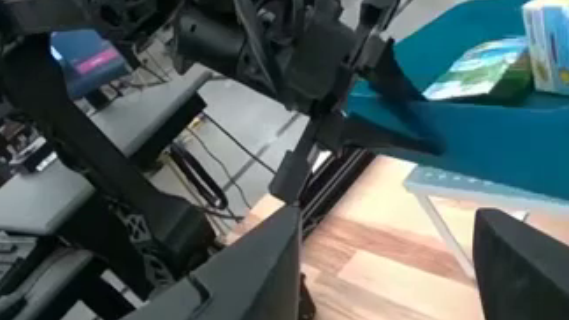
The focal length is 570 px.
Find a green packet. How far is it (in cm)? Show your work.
Location: (485, 72)
Edge pixels: (433, 83), (530, 67)
Span in the image = √((530 - 433)² + (83 - 67)²) = 98 px
Physical span ≈ 9.1 cm
Distance = focal length × physical span / span in the image = 570 × 9.1 / 98 = 52.9 cm
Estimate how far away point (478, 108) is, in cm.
37.6
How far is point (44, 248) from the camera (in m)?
1.107
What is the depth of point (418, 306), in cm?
57.8
